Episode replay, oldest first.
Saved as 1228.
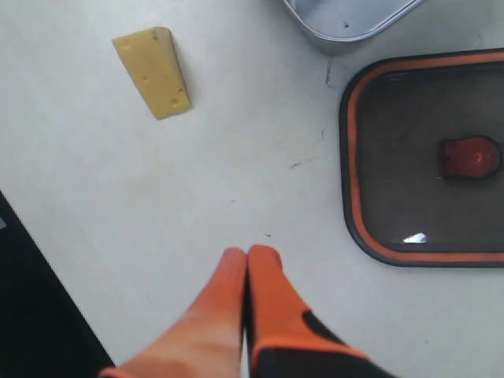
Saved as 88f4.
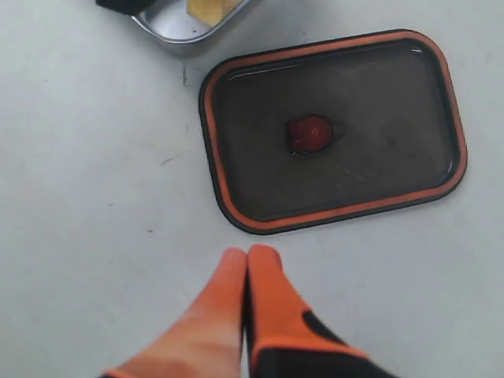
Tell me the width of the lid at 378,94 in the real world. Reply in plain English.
I'd say 6.2 inches.
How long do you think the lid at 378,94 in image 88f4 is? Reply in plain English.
That's around 8.9 inches.
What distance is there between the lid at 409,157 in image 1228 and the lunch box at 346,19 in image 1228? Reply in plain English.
Estimated: 4.7 inches.
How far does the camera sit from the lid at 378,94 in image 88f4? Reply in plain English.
The depth is 13.7 inches.
